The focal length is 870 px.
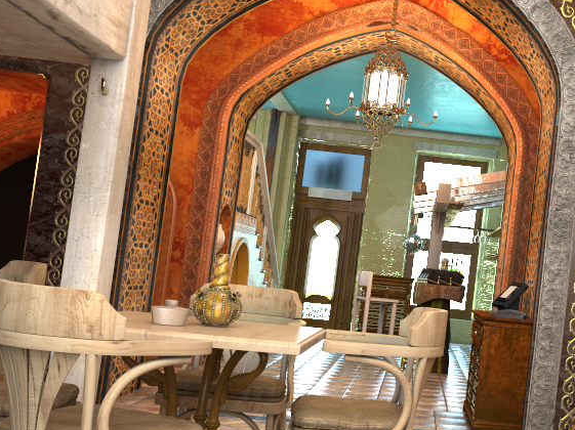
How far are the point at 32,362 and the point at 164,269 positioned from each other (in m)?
7.85

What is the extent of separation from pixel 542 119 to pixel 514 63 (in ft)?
8.12

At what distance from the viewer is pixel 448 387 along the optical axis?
10.5 m

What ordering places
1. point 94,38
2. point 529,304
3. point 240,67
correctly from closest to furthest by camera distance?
1. point 94,38
2. point 529,304
3. point 240,67

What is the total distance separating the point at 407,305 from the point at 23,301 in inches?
590

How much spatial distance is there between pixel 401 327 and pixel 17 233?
8.67 m

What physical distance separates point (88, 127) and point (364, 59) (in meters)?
7.89

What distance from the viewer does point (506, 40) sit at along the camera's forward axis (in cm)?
844

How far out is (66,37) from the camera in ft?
17.5

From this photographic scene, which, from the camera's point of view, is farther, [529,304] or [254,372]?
[529,304]

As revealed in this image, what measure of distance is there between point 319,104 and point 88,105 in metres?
11.7

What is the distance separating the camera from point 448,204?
38.2 ft

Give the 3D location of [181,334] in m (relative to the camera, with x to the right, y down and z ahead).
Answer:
(-0.40, 0.49, 3.74)

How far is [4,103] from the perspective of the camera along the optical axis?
454 inches

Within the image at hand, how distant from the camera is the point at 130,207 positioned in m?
8.03

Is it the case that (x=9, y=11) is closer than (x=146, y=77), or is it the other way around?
(x=9, y=11)

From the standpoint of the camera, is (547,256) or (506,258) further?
(506,258)

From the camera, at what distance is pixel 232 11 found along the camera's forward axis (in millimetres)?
8832

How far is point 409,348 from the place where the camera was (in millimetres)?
3888

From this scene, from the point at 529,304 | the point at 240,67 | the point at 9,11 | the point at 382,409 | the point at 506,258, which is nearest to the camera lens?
the point at 382,409

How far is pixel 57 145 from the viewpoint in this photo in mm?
8022

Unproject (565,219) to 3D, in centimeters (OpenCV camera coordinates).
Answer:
(238, 4, 725)

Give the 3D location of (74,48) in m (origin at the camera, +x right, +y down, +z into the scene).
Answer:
(-1.22, -0.98, 5.59)
